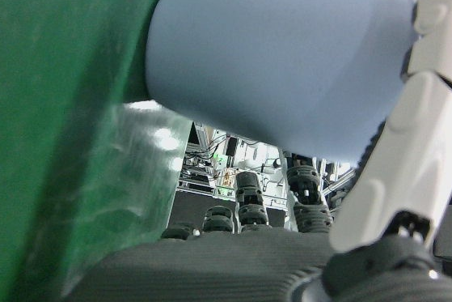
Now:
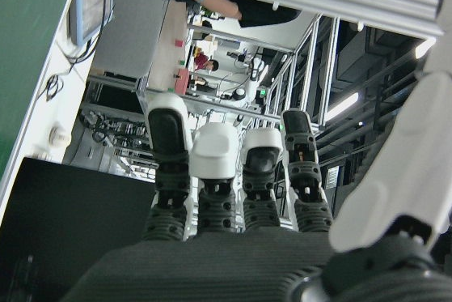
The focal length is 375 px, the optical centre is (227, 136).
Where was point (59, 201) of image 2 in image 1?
hidden
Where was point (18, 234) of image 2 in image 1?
hidden
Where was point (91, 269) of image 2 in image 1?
on the gripper
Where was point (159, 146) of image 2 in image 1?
moved
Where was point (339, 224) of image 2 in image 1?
on the gripper
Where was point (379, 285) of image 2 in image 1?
on the gripper
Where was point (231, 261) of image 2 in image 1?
on the gripper
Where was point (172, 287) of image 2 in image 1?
on the gripper
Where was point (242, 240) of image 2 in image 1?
on the gripper
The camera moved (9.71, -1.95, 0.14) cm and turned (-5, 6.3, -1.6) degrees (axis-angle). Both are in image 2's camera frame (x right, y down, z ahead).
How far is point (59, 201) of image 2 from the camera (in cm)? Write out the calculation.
Match in image 1: hidden, so can't triangulate
Depth by eye ≈ 66.7 cm
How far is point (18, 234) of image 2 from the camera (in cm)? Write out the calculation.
Match in image 1: hidden, so can't triangulate
Depth by eye ≈ 66.0 cm
